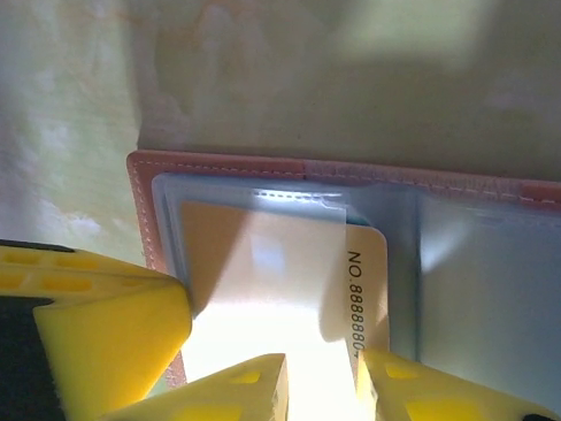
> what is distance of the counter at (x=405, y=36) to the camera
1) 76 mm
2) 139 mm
1) 76 mm
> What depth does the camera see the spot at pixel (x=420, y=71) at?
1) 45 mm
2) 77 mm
2) 77 mm
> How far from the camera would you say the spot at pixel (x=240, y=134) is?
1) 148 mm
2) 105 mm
2) 105 mm
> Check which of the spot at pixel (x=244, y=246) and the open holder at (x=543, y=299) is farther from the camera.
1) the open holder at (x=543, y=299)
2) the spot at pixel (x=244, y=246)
2) the spot at pixel (x=244, y=246)
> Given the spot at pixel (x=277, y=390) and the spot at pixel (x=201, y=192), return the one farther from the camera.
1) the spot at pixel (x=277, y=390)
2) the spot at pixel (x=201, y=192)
2) the spot at pixel (x=201, y=192)
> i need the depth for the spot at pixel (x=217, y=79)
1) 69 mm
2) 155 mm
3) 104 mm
3) 104 mm
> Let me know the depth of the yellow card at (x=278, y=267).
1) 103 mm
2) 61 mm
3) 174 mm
1) 103 mm
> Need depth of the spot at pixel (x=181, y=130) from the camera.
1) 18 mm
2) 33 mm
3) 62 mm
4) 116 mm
4) 116 mm
